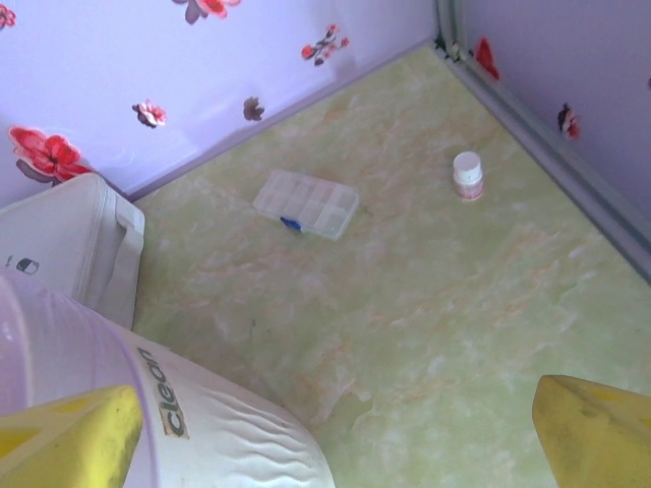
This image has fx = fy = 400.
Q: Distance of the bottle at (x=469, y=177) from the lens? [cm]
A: 39.7
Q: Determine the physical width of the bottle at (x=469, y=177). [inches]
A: 1.1
